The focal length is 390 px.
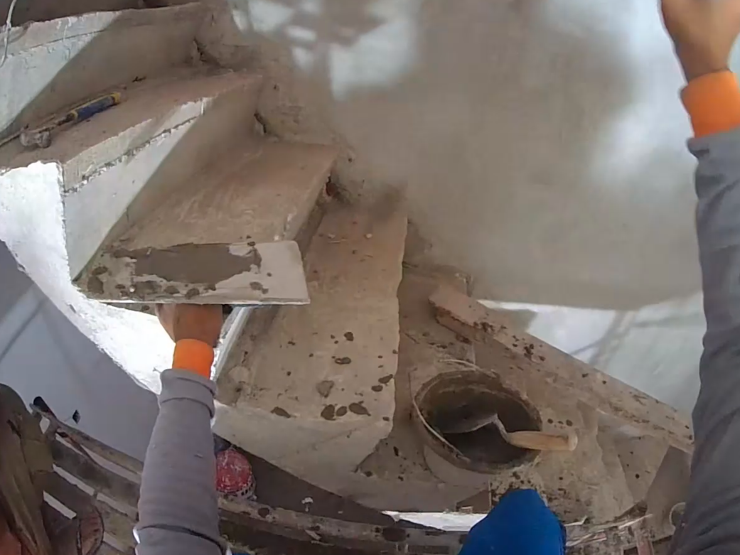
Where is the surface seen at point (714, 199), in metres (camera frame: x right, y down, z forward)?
(0.256, -0.053, 0.198)

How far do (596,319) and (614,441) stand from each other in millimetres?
1122

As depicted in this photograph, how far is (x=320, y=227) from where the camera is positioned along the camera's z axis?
1101 mm

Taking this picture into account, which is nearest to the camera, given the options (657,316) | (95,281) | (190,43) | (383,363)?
(95,281)

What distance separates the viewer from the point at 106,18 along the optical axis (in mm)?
523

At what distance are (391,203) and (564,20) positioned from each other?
0.788m

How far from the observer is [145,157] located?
0.575 meters

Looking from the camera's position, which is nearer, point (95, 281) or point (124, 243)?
point (95, 281)

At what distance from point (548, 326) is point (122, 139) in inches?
59.64

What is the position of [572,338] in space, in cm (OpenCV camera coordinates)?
(84.9, 27.5, 146.2)

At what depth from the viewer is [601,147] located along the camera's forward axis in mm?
1007

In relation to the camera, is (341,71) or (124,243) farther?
(341,71)

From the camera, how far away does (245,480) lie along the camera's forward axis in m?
2.294

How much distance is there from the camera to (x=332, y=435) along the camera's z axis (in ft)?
1.997

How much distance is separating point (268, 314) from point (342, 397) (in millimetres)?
246

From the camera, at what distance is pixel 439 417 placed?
73.1cm

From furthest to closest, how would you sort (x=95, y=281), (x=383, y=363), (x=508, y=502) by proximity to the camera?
1. (x=383, y=363)
2. (x=508, y=502)
3. (x=95, y=281)

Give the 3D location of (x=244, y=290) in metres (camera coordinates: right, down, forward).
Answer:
(-0.155, 0.017, 0.460)

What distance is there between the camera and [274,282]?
0.478m

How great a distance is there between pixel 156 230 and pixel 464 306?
83.9 cm

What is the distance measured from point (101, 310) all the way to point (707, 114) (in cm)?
76.1

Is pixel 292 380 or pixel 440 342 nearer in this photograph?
pixel 292 380

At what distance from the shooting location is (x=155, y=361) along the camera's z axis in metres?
0.564
